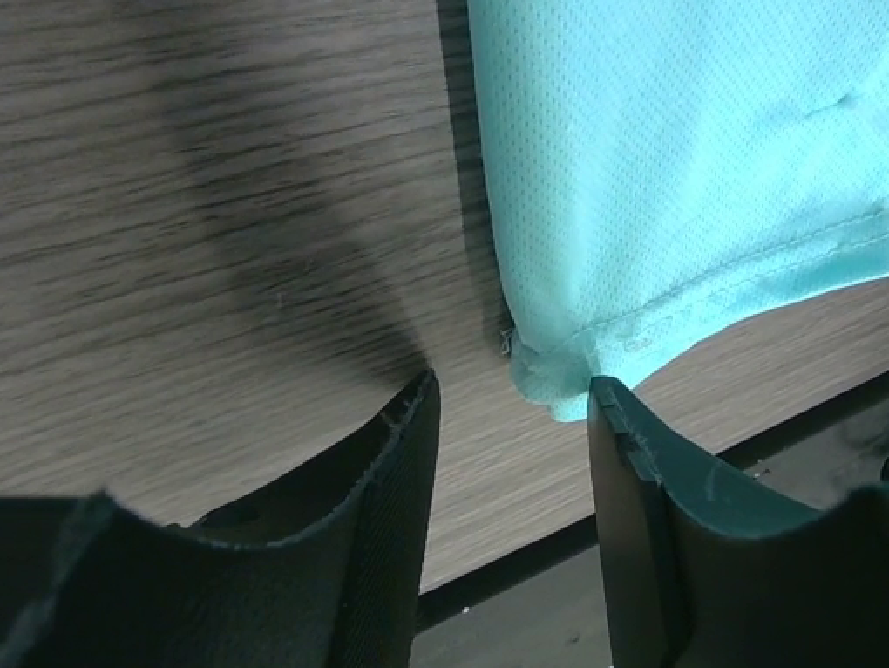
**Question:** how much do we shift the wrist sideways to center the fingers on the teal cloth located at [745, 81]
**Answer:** 4.5cm right

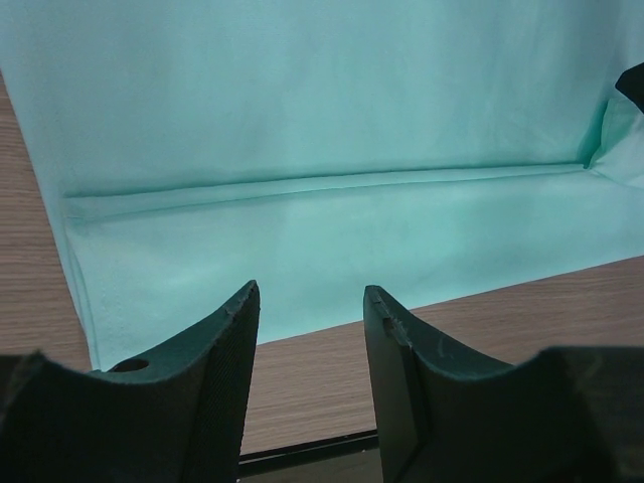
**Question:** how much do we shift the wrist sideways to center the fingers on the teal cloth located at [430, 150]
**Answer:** 7.8cm right

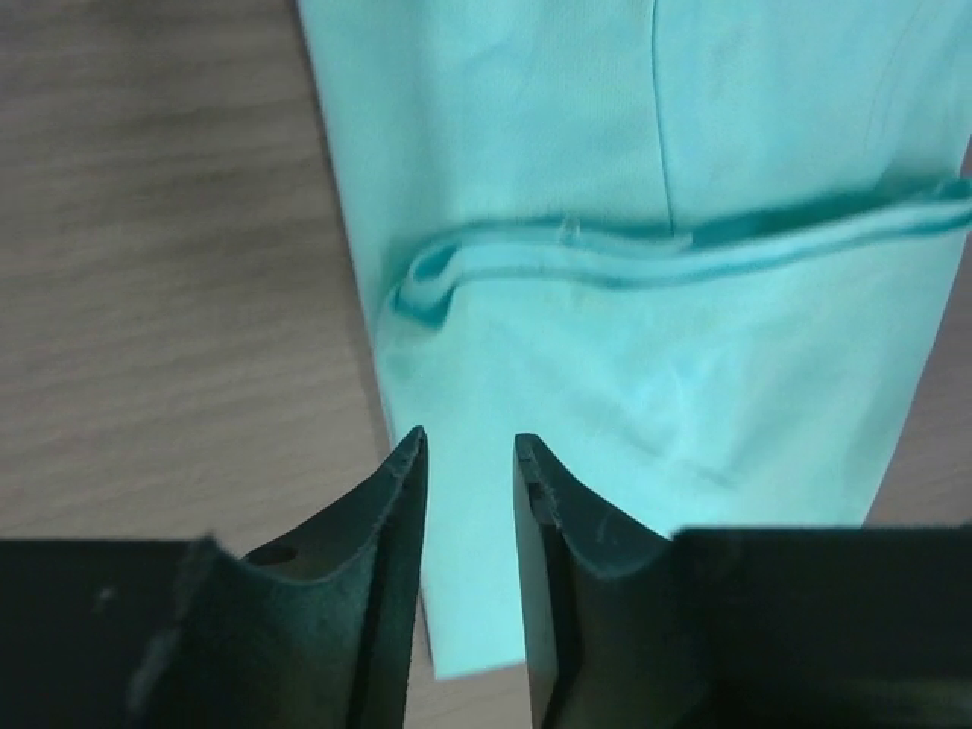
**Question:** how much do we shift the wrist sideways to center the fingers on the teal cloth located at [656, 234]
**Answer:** 6.2cm right

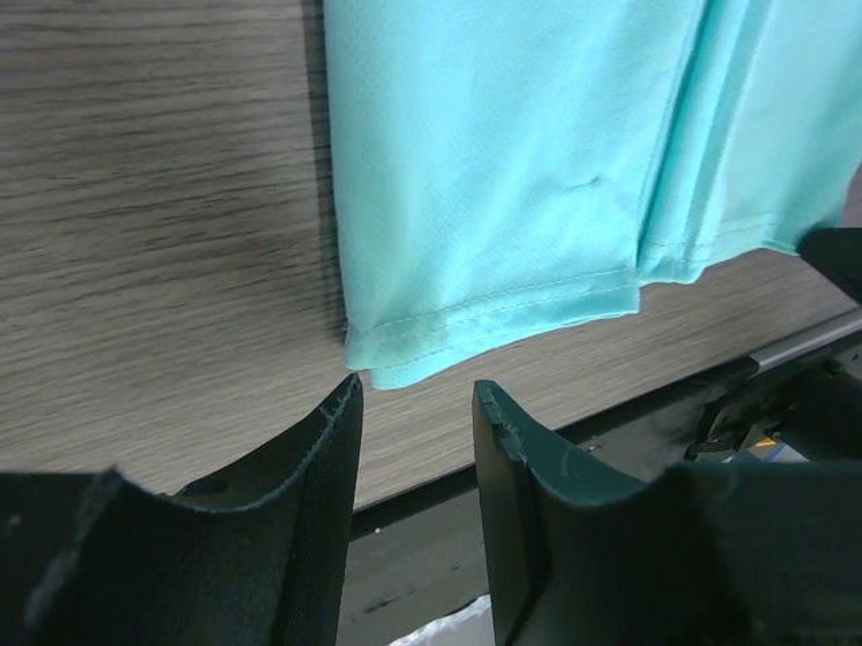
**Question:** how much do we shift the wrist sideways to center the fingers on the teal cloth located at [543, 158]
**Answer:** 3.7cm right

